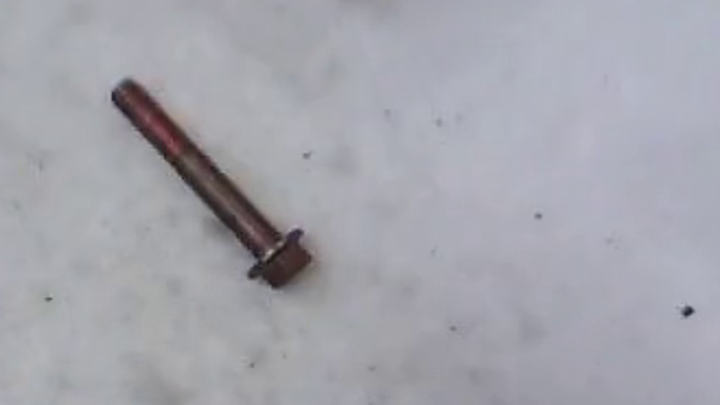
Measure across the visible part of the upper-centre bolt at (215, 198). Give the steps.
Real size ≈ 7.0 cm
Endpoints: (117, 108), (299, 275)
Size in the image = √((299 - 117)² + (275 - 108)²) = 247 px
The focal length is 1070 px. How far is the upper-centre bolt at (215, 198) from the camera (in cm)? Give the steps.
Distance from the camera = focal length × real size / size in the image = 1070 × 7.0 / 247 = 30.3 cm
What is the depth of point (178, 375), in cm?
30.7
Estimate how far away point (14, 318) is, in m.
0.307
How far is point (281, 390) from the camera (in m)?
0.307
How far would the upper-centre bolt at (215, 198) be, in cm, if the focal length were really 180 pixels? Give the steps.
Distance from the camera = focal length × real size / size in the image = 180 × 7.0 / 247 = 5.1 cm
